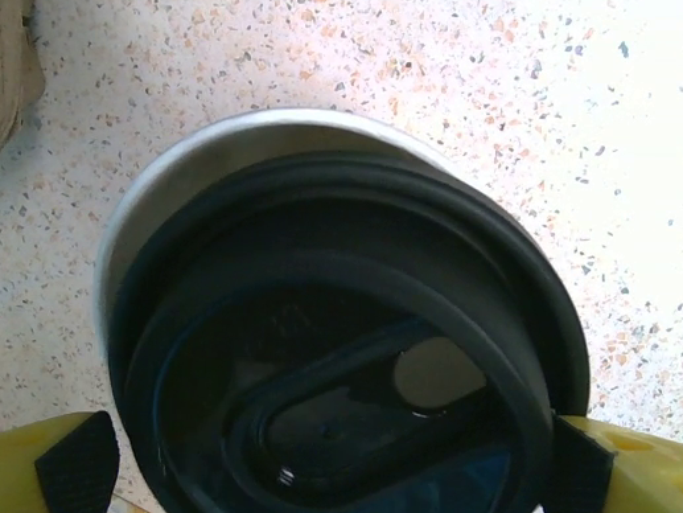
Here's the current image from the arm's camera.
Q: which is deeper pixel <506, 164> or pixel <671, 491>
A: pixel <506, 164>
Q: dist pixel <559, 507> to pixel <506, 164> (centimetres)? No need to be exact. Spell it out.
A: thirteen centimetres
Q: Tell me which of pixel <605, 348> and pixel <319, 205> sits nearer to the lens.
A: pixel <319, 205>
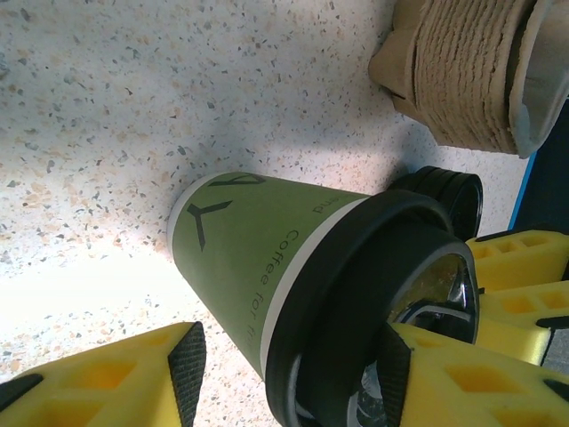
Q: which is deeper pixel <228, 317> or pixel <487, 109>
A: pixel <487, 109>
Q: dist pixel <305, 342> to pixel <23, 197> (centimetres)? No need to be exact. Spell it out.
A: twelve centimetres
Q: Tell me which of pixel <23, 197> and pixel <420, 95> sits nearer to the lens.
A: pixel <23, 197>
